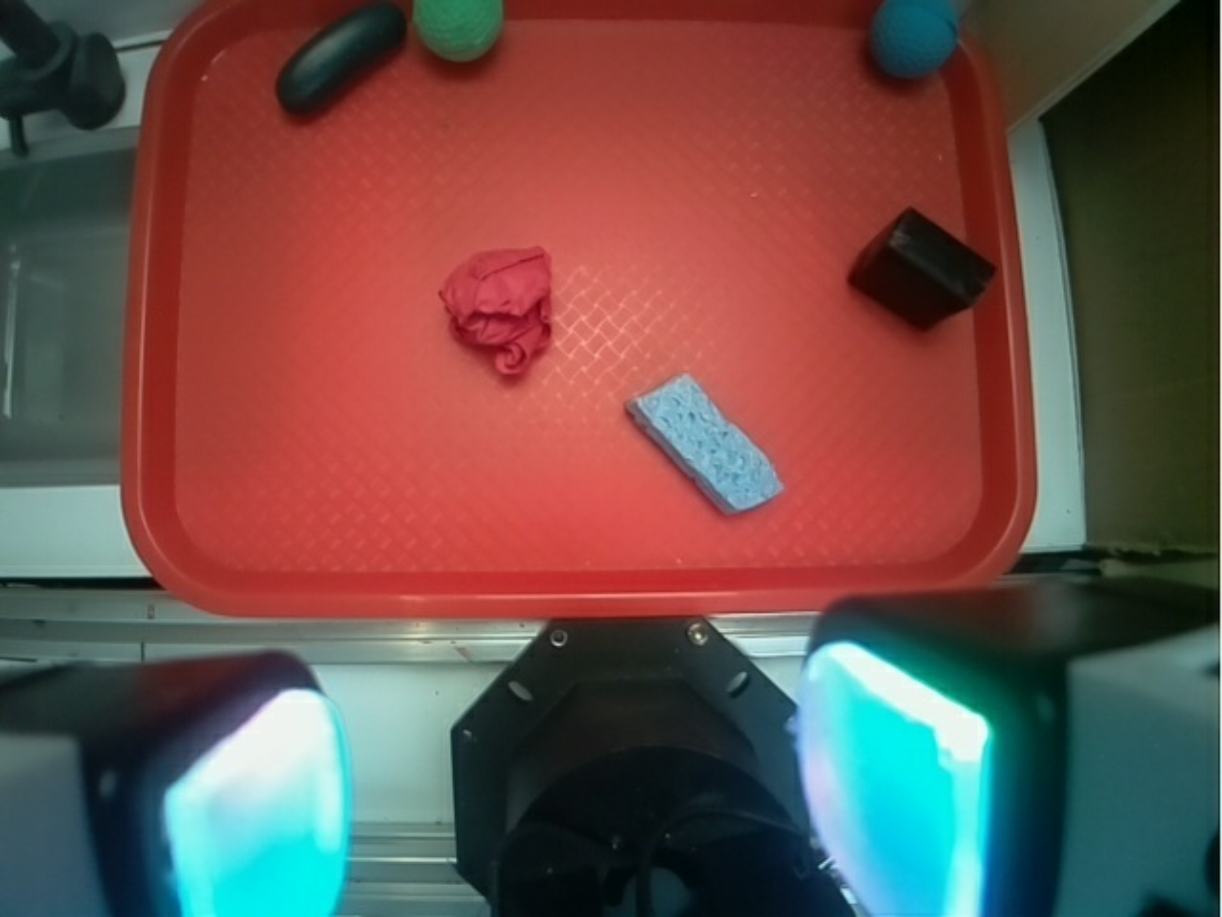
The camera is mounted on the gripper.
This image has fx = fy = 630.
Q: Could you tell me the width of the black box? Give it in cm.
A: 4.9 cm
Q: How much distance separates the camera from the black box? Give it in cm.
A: 25.4 cm
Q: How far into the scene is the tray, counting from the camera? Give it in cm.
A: 28.3 cm
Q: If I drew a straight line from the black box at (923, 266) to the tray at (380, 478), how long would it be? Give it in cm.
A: 24.9 cm
